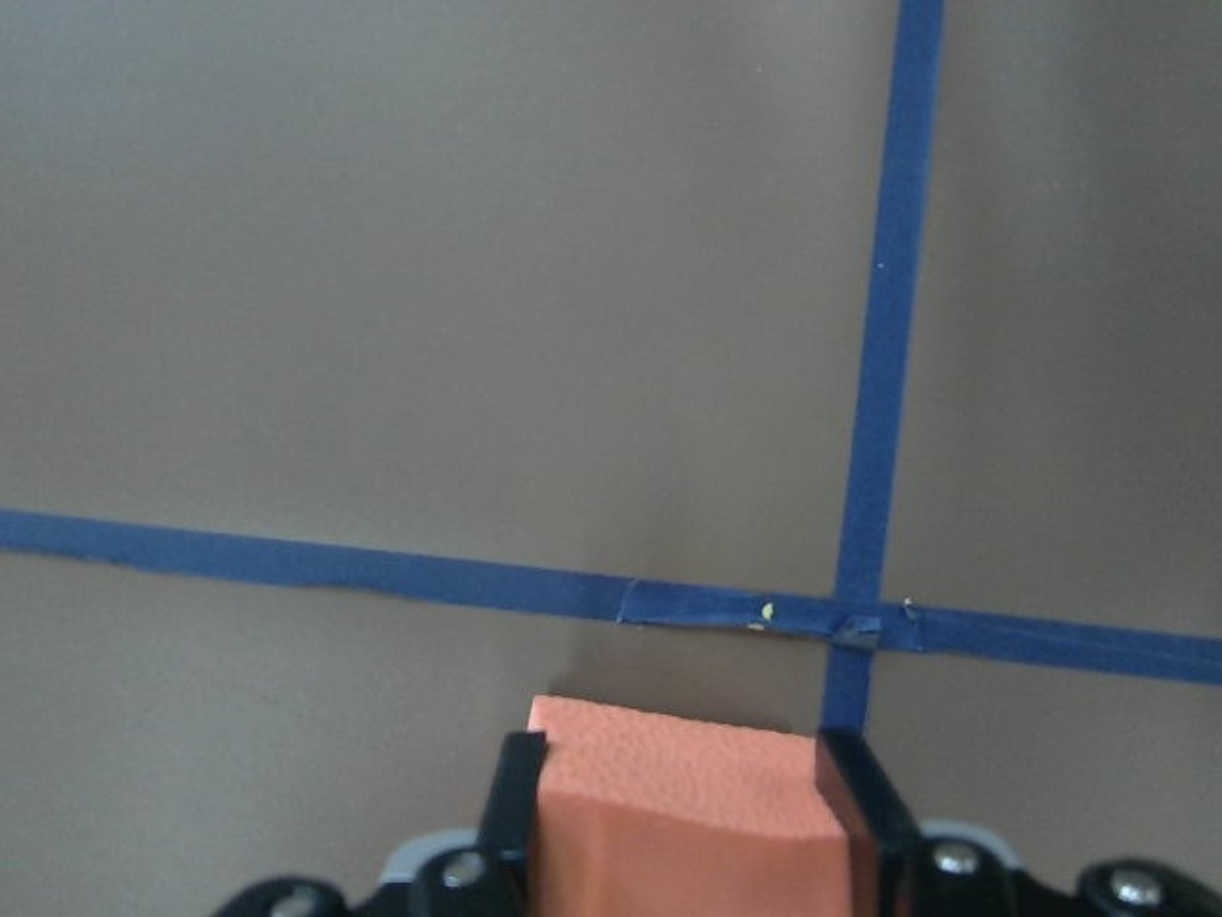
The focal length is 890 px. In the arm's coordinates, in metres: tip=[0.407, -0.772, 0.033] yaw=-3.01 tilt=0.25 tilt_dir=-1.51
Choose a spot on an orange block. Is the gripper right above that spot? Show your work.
Orange block: at (686, 791)
Where the gripper would land: (680, 780)
Gap right in the picture ≈ 0.000 m
Gap up in the picture ≈ 0.001 m
Picture right, in the arm's axes = (cos(yaw), sin(yaw)) = (cos(-3.01), sin(-3.01)) = (-0.991, -0.131)
Picture up, in the arm's axes = (-sin(yaw), cos(yaw)) = (0.131, -0.991)
Move = gap right × picture right + gap up × picture up = 0.000 × (-0.991, -0.131) + 0.001 × (0.131, -0.991) = (0.000, -0.001) m
Goal = tip + move = (0.407, -0.772) + (0.000, -0.001) = (0.407, -0.773) m
Distance to move = √(0.000² + (-0.001)²) = 0.001 m
Lined up (within 0.02 m)? 0.001 < 0.02, so yes
